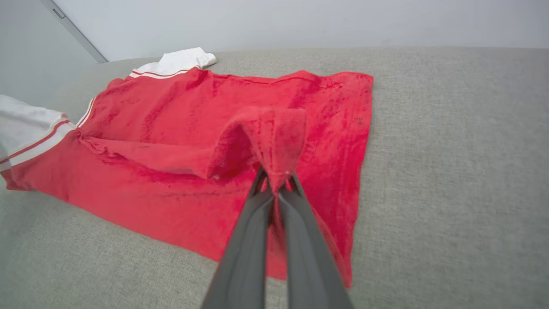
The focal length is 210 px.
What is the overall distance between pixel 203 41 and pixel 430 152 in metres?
0.650

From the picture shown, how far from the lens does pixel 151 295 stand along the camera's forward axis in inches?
6.32

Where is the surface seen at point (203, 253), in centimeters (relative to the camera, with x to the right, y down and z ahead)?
(-5.7, 8.3, 16.8)

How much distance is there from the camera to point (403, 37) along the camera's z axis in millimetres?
433

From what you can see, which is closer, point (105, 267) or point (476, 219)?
point (476, 219)

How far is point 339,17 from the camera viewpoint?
446 millimetres

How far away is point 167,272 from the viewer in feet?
0.546

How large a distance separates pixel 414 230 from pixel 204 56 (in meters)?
0.387

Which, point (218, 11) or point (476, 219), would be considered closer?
point (476, 219)

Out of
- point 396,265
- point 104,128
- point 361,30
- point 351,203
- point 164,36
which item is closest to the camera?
point 396,265

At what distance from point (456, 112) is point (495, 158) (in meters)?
0.055

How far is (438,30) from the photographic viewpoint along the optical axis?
15.79 inches

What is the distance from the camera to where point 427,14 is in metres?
0.387

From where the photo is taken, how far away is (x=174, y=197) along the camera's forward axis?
0.199 metres

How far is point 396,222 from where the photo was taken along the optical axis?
150 mm

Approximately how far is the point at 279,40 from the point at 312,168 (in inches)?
18.18

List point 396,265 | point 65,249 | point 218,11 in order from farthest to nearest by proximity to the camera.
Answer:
point 218,11 → point 65,249 → point 396,265

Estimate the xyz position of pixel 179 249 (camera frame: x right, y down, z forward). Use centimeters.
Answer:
(-8.0, 8.3, 17.5)

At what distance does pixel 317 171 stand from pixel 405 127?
0.096m

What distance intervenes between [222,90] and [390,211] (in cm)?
24.2

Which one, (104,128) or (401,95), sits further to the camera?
(104,128)

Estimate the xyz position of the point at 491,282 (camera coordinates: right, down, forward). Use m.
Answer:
(0.134, 0.081, 0.119)

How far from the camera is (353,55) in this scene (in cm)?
30.0
